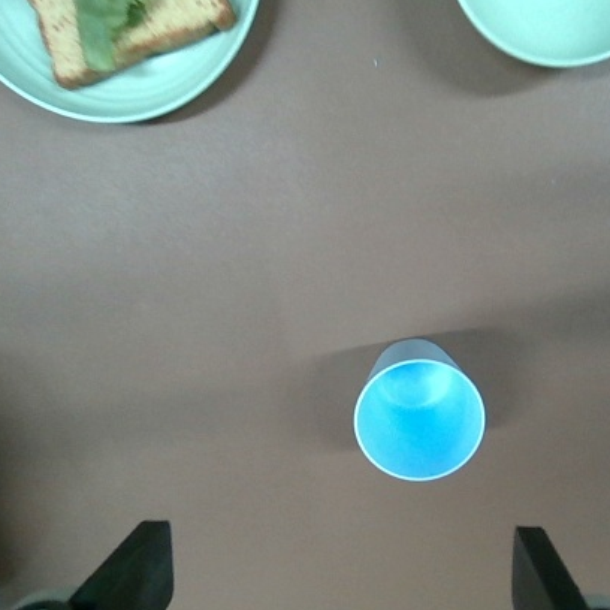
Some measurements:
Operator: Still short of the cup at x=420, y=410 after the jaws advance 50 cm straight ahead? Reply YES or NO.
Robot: NO
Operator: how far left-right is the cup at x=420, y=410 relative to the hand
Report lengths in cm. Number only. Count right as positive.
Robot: 4.0
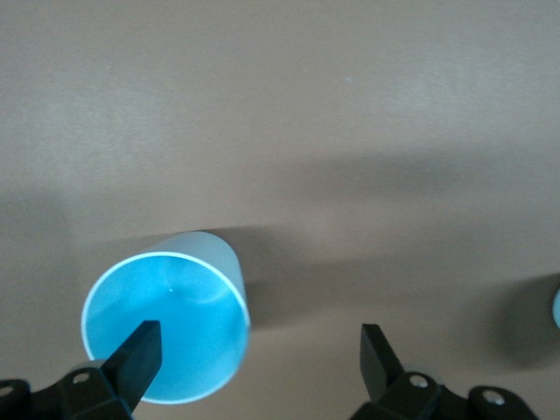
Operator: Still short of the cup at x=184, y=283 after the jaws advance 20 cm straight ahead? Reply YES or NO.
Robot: NO
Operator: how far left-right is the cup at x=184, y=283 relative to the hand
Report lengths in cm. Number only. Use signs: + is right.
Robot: -5.9
